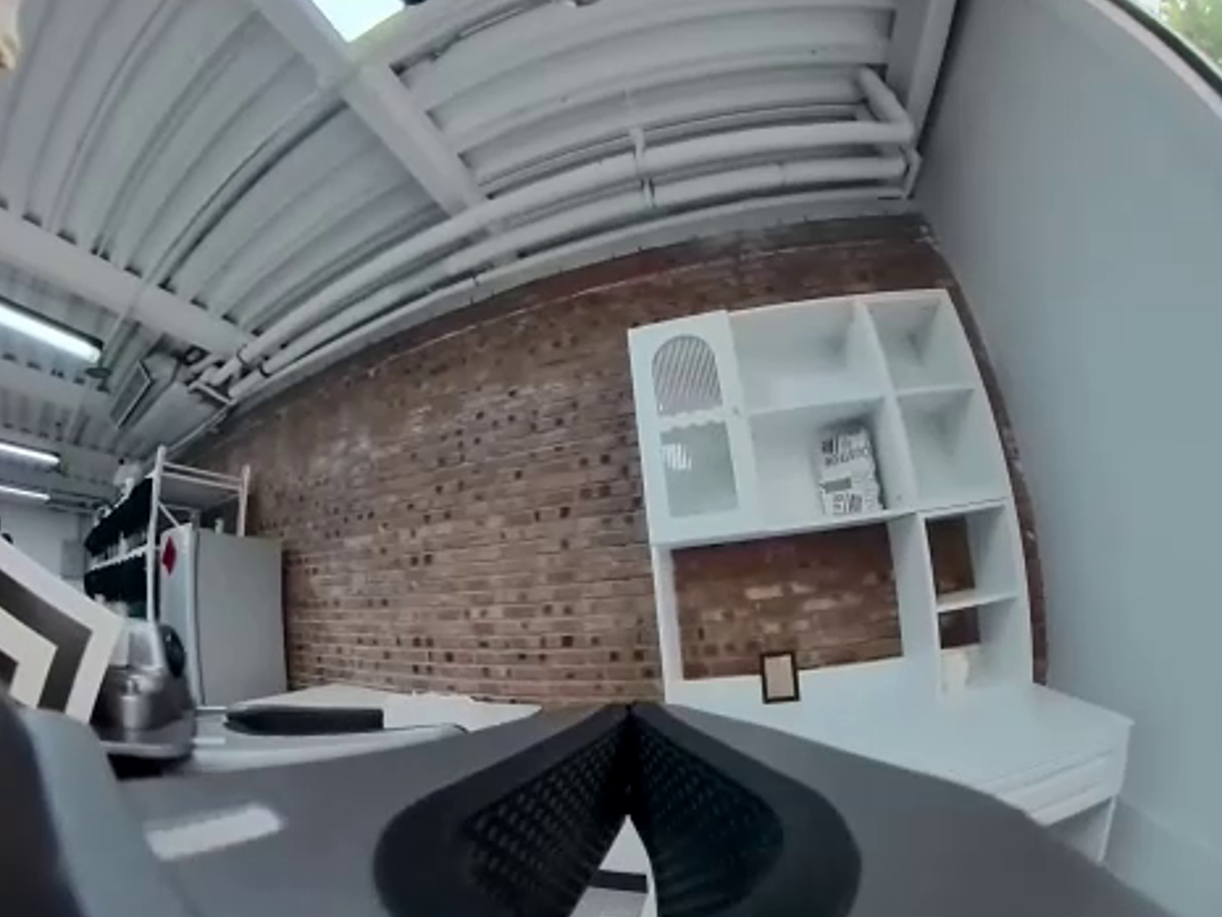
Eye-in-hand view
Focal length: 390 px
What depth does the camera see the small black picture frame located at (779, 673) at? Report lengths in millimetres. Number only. 1094
